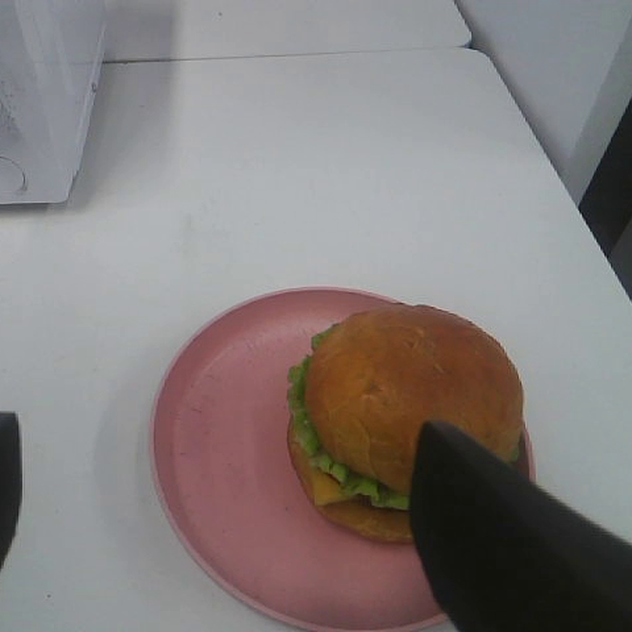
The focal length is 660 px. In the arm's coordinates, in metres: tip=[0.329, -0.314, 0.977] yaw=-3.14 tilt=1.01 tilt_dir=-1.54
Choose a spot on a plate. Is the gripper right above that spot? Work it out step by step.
Plate: pixel (224, 447)
Where the gripper would land: below the picture
Gap right in the picture ≈ -0.003 m
Gap up in the picture ≈ 0.108 m
Picture right, in the arm's axes = (cos(yaw), sin(yaw)) = (cos(-3.14), sin(-3.14)) = (-1.000, -0.002)
Picture up, in the arm's axes = (-sin(yaw), cos(yaw)) = (0.002, -1.000)
Move = gap right × picture right + gap up × picture up = -0.003 × (-1.000, -0.002) + 0.108 × (0.002, -1.000) = (0.003, -0.108) m
New position = tip + move = (0.329, -0.314) + (0.003, -0.108) = (0.332, -0.422) m
Distance to move = √(0.003² + (-0.108)²) = 0.108 m
Lined up (within 0.02 m)? 0.108 ≥ 0.02, so no
